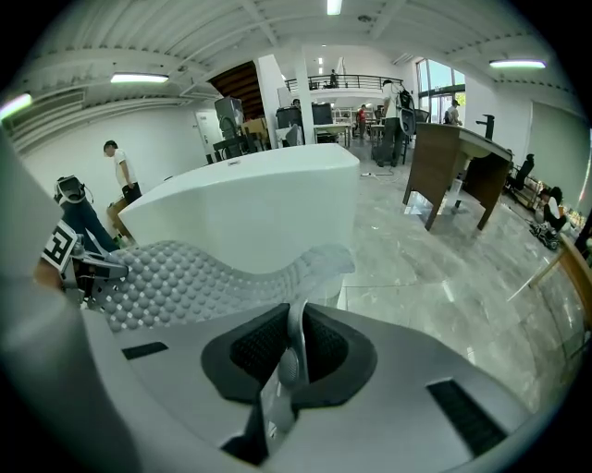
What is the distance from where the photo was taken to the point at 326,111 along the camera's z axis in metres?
2.430

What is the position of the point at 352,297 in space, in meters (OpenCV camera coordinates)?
(0.274, 0.299, 0.588)

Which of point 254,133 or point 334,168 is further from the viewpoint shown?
point 254,133

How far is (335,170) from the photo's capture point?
0.883 ft

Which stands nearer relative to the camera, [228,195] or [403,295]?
[228,195]

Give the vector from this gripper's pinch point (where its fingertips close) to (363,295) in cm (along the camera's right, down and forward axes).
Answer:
(33.1, 24.0, 47.8)

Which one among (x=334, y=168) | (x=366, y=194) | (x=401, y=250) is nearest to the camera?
(x=334, y=168)

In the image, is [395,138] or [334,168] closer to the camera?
[334,168]

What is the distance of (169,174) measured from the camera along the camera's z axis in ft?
9.106

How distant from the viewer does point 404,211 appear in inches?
41.71

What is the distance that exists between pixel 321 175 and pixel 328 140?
3.406 meters

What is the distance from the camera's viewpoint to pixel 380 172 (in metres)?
2.011

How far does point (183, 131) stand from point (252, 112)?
2.127m

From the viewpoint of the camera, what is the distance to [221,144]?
98.83 inches

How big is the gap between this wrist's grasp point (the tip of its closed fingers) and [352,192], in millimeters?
293

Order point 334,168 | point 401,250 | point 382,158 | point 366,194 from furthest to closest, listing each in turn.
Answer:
point 382,158, point 366,194, point 401,250, point 334,168

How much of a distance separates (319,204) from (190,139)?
510.7 cm

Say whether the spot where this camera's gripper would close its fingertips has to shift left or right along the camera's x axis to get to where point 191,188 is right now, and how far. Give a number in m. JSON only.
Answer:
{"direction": "left", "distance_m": 0.293}

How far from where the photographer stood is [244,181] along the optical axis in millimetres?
311

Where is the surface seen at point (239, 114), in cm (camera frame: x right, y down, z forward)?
(-137.5, -298.7, 273.0)

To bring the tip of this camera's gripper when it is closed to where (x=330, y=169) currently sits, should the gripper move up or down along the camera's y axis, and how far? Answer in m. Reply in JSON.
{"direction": "up", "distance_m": 0.185}

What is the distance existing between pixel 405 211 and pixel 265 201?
1310 millimetres

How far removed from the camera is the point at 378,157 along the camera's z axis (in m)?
2.538

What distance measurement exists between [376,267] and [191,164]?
5.032 metres

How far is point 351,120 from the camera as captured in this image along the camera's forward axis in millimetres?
4607

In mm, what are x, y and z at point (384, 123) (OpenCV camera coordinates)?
(2075, -2524, 2371)

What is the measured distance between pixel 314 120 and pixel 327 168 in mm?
3221
